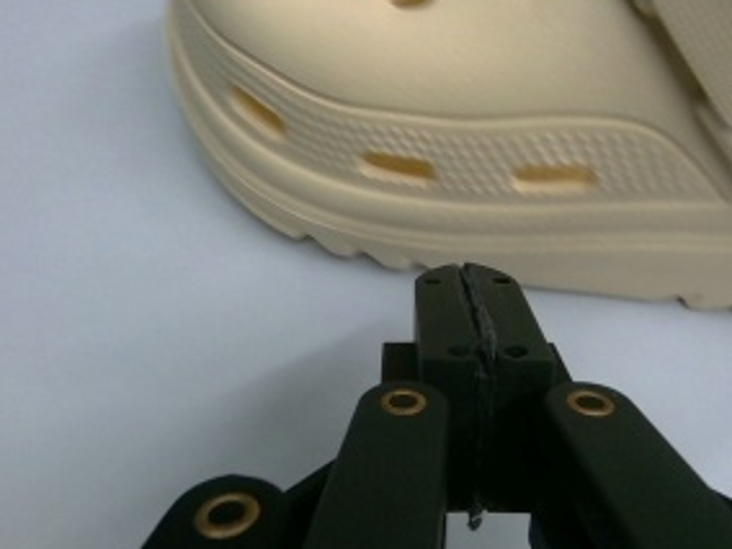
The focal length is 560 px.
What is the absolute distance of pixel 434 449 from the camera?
0.062m

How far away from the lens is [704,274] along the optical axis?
0.490 ft

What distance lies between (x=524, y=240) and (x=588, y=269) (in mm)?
22

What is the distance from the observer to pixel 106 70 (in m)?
0.207

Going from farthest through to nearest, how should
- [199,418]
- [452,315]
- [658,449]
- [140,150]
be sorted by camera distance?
[140,150] → [199,418] → [452,315] → [658,449]

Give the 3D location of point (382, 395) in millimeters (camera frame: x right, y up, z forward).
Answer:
(2, -16, 73)

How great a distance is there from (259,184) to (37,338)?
0.244ft

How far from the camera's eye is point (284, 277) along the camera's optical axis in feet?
0.545

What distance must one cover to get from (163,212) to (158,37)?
0.079 m

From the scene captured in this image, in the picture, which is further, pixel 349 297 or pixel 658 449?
pixel 349 297

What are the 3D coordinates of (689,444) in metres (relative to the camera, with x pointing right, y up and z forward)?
(0.088, -0.046, 0.145)

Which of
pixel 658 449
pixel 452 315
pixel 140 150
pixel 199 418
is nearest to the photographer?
pixel 658 449

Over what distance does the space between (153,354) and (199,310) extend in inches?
0.66

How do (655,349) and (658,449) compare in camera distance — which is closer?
(658,449)

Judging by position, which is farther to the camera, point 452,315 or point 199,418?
point 199,418

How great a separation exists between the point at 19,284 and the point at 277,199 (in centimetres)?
8.0

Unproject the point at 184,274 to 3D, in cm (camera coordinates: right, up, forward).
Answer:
(-5.3, 0.0, 16.8)

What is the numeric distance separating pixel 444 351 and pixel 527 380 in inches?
0.48

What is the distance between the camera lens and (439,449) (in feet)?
0.204

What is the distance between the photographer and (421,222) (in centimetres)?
14.7

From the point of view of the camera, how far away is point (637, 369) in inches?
6.11

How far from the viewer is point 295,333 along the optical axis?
158 millimetres

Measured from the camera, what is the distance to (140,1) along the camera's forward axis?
224mm
